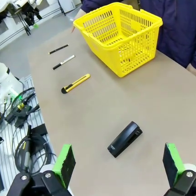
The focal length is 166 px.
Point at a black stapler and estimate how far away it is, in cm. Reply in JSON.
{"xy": [125, 139], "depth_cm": 46.8}
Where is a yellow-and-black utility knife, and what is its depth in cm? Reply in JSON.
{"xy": [75, 84], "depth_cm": 70.9}
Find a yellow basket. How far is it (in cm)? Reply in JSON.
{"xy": [121, 34], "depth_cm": 85.9}
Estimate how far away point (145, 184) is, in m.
0.414
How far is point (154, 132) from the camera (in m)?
0.507
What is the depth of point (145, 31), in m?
0.541
